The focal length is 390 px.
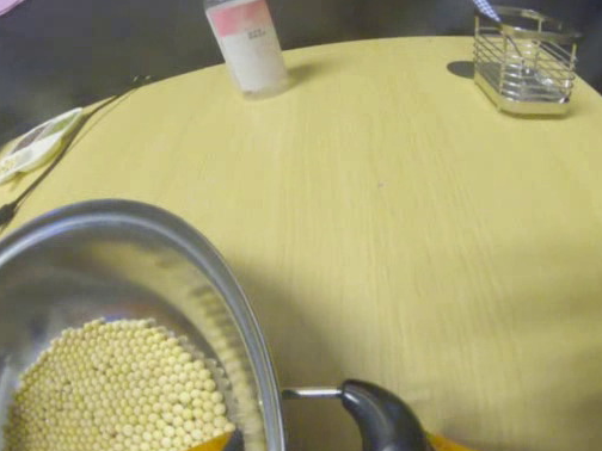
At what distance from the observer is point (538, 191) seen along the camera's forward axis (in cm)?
23.3

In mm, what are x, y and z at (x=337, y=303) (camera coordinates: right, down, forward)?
(20, 48, 206)

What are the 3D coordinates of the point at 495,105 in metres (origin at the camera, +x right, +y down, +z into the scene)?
(0.179, -0.137, 0.318)

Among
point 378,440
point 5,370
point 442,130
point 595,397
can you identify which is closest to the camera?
point 378,440

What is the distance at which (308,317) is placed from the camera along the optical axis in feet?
0.667

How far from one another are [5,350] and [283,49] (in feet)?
1.759

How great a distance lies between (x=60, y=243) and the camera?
0.633ft

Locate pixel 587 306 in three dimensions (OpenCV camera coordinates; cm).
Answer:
(15.9, 4.4, 16.7)

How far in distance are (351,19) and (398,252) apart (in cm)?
43.5

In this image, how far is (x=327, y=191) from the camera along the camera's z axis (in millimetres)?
272

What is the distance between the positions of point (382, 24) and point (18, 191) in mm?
566

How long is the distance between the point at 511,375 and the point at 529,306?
4.6cm

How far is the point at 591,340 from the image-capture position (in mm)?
153

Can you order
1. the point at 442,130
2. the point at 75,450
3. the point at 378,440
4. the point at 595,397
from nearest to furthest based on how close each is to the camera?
the point at 378,440, the point at 595,397, the point at 75,450, the point at 442,130

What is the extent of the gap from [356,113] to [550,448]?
0.327 m

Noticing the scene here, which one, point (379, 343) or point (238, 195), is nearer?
point (379, 343)

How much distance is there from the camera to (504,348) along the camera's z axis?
164mm

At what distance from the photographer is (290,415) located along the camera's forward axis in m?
0.164

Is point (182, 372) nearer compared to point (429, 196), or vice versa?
point (182, 372)

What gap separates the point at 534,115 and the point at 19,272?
432 mm

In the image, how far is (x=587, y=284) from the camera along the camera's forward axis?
0.578 ft

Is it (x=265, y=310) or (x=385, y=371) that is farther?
(x=265, y=310)

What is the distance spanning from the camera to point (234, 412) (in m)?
0.157
